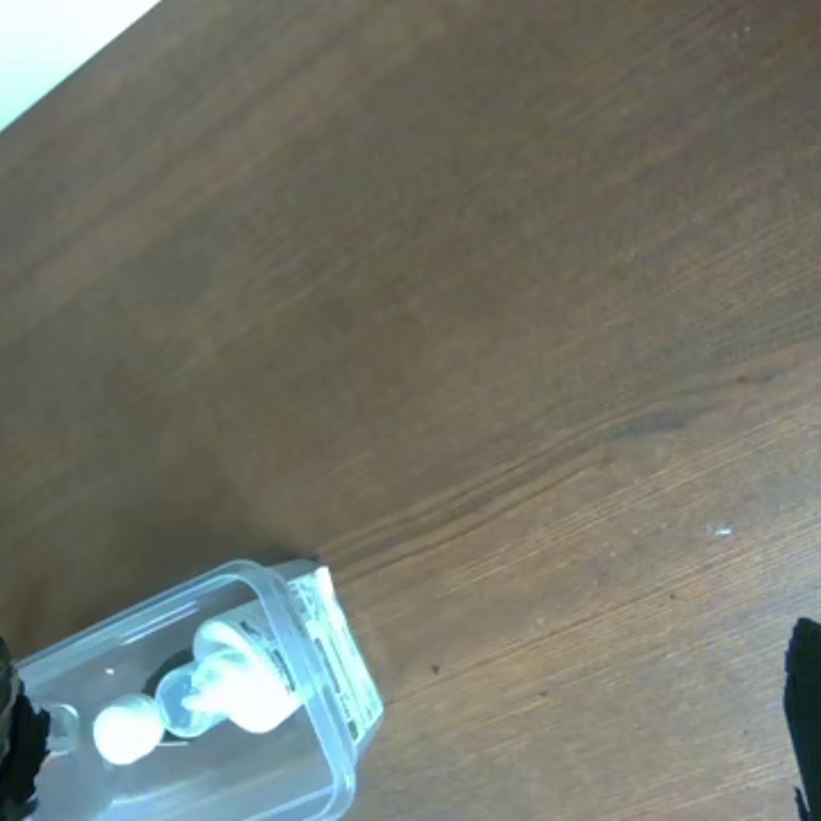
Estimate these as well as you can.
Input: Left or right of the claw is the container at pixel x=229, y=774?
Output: Left, I think.
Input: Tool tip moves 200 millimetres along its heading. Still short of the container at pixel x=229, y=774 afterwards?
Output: yes
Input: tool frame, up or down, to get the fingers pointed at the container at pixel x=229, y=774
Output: The gripper should go down.
